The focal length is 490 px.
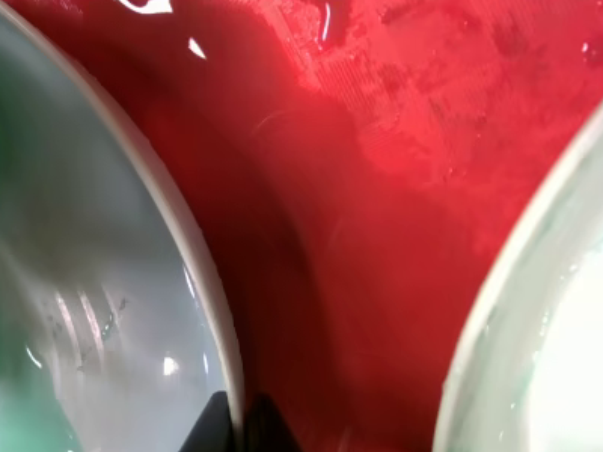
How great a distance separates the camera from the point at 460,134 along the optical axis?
0.266 feet

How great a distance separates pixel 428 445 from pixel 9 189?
0.104m

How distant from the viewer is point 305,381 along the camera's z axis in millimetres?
99

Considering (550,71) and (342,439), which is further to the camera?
(342,439)

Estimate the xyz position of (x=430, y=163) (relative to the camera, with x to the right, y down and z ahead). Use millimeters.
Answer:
(21, -10, 83)

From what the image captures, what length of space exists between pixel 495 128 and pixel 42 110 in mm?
85

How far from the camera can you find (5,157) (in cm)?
10.2

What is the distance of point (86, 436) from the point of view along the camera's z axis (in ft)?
0.376

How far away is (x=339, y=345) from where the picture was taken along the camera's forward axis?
9.5cm

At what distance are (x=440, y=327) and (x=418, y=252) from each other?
0.014 metres

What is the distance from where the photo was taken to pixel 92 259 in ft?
0.337

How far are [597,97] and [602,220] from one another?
0.018 metres

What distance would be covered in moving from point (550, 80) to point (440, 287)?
36mm

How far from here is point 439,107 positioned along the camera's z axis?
81 millimetres

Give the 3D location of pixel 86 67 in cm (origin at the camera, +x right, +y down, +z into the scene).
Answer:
(-4.3, -3.2, 9.5)

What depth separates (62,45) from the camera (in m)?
0.095

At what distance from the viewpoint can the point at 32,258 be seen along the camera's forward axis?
0.107 meters

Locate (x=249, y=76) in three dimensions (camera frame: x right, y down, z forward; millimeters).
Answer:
(-9, -27, 87)

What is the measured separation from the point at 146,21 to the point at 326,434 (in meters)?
0.089
